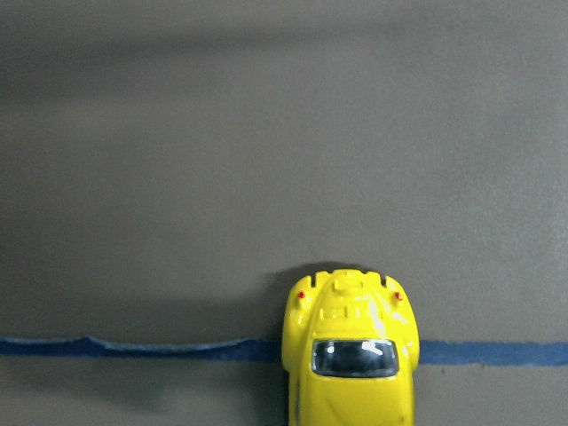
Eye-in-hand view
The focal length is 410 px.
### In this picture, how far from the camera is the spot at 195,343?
About 164 millimetres.

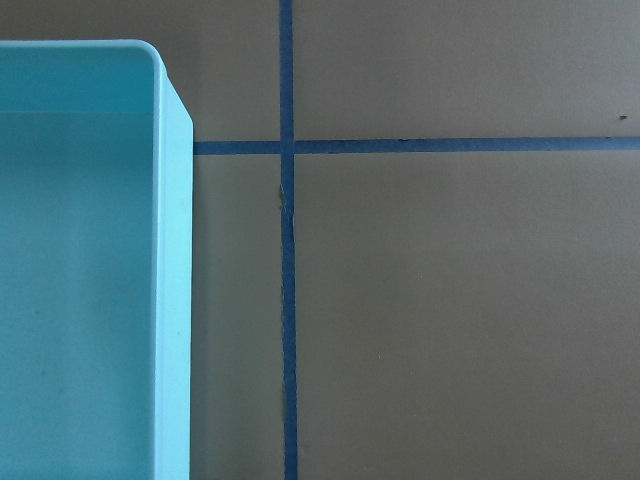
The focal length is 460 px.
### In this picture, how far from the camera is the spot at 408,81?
About 361 millimetres.

